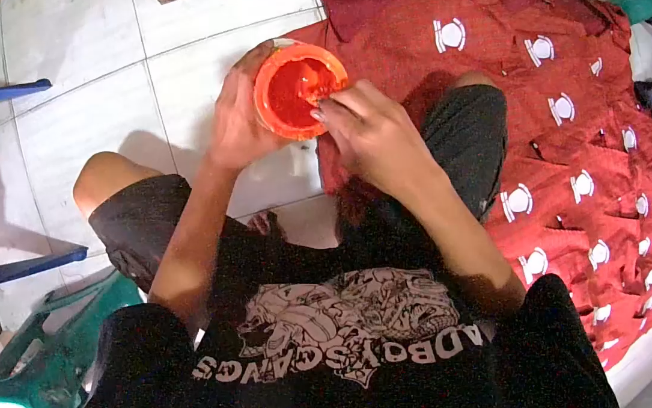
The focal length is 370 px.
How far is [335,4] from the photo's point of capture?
0.72 m

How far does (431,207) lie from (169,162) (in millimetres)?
589

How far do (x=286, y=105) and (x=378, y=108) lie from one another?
142 mm

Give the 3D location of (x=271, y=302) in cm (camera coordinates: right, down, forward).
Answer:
(-5.4, 10.3, 37.3)

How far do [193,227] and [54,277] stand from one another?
0.61 m

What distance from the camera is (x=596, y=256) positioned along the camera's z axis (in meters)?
0.77

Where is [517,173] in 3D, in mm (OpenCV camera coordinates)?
(425, -58, 731)

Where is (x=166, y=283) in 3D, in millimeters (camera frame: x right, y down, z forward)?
(-190, 99, 411)

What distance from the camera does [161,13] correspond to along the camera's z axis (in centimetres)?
66.9

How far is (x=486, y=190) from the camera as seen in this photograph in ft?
1.76

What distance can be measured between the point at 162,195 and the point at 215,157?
0.12m

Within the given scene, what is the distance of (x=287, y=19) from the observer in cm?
71.8

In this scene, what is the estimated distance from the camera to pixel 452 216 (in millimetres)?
375

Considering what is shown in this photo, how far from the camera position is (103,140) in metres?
0.70

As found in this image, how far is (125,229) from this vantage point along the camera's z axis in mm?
451

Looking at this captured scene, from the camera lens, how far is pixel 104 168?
44.6 centimetres
